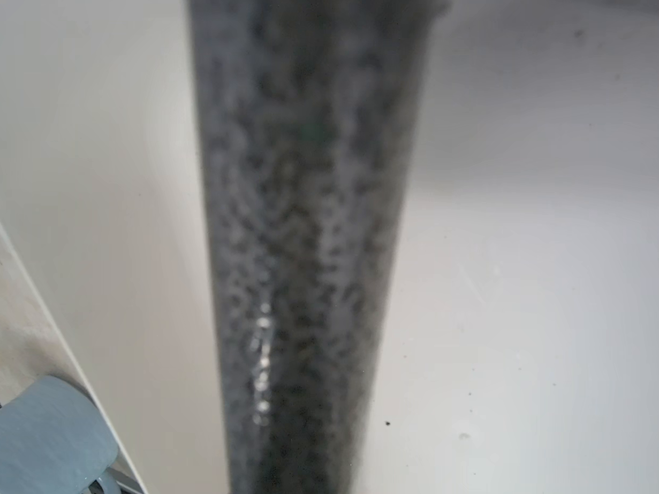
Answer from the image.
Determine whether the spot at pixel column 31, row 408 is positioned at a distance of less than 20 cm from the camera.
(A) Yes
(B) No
B

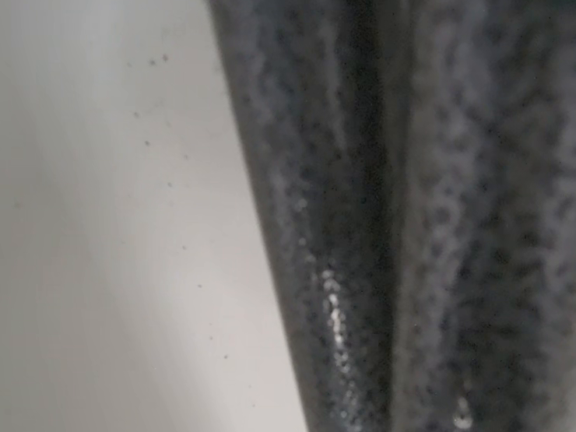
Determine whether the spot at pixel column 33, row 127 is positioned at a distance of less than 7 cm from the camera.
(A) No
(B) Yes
A

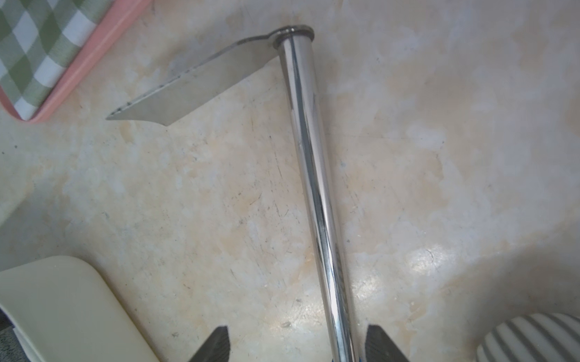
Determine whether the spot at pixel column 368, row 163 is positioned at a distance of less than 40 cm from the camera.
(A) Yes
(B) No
A

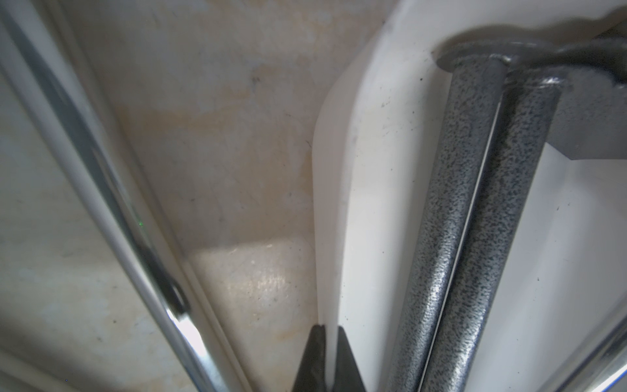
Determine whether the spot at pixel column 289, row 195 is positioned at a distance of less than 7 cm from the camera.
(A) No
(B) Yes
A

